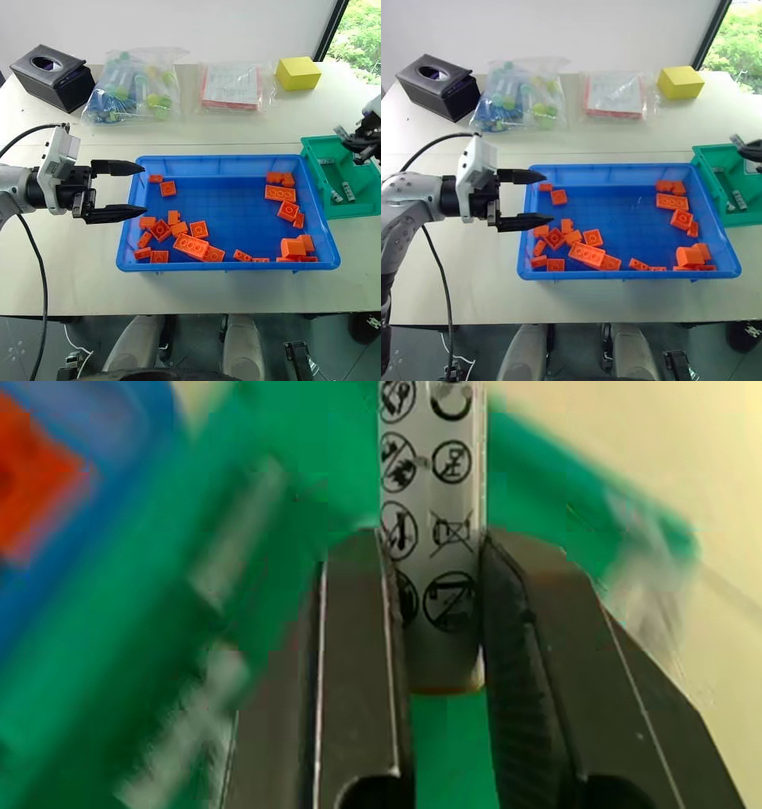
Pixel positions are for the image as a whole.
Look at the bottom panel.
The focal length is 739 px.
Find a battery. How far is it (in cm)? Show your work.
Location: (431, 499)
Endpoints: (380, 507), (485, 507)
Size in pixels = 485 - 380 = 105 px
Actual size: about 1.3 cm
Distance = focal length * actual size / size in pixels = 739 * 1.3 / 105 = 9.1 cm
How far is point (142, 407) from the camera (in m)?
0.185
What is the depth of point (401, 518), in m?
0.091
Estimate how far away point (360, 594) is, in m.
0.076
